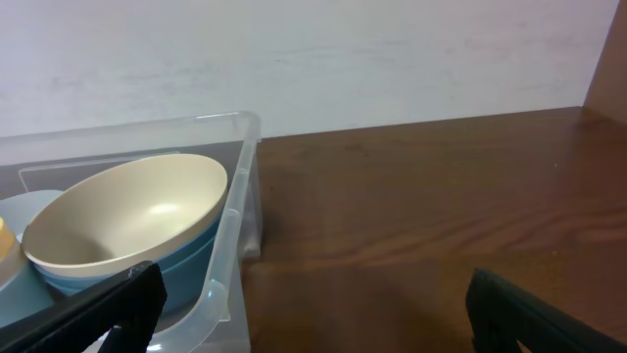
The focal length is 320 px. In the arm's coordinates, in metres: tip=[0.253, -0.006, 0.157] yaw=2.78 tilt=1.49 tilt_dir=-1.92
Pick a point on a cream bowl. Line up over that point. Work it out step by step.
Cream bowl: at (138, 210)
Spot straight below the gripper: below the image
Error right in the image: about -0.202 m
Error up in the image: about 0.211 m
Image right, in the arm's axes = (cos(yaw), sin(yaw)) = (cos(2.78), sin(2.78)) = (-0.935, 0.354)
Image up, in the arm's axes = (-sin(yaw), cos(yaw)) = (-0.354, -0.935)
Move = error right * image right + error up * image up = -0.202 * (-0.935, 0.354) + 0.211 * (-0.354, -0.935) = (0.114, -0.269) m
Goal = tip + move = (0.253, -0.006) + (0.114, -0.269) = (0.367, -0.275) m
Length of the move = sqrt(0.114^2 + (-0.269)^2) = 0.292 m
Lined up before the move (within 0.02 m)? 0.292 >= 0.02, so no
